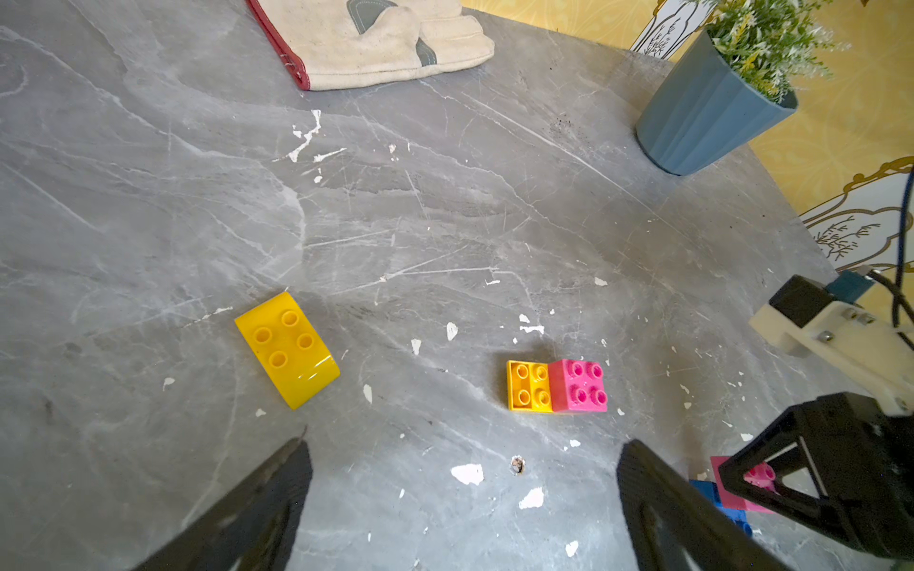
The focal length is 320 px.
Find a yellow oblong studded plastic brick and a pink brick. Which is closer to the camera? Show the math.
Yellow oblong studded plastic brick: pixel (290, 349), depth: about 18.5 cm
Pink brick: pixel (576, 377), depth: about 21.6 cm
Comparison: 18.5 < 21.6
Closer: yellow oblong studded plastic brick
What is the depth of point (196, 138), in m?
0.237
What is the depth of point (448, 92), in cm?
35.9
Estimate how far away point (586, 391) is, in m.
0.214
